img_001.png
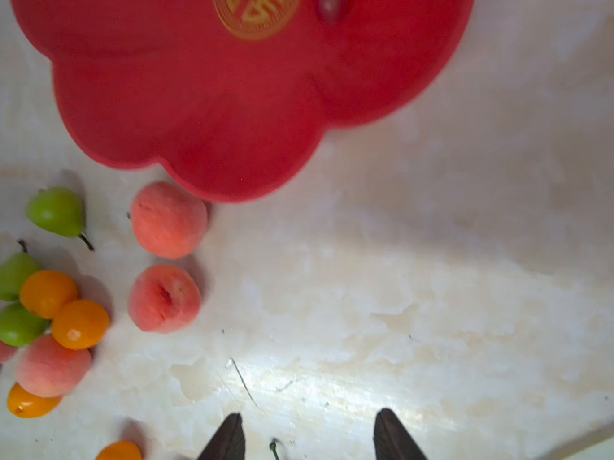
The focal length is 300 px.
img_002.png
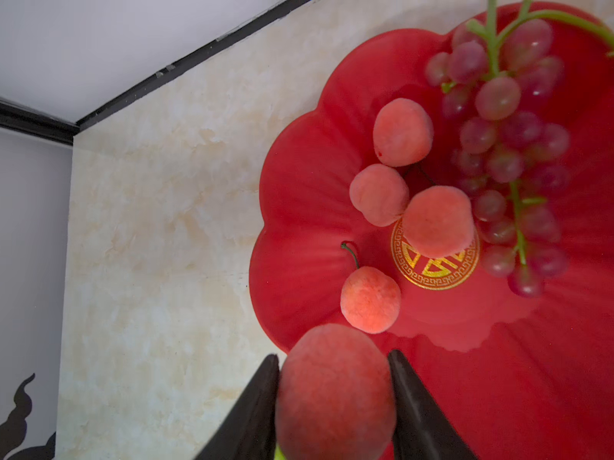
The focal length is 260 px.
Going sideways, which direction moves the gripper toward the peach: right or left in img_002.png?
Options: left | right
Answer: right
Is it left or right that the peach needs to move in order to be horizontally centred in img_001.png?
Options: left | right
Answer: right
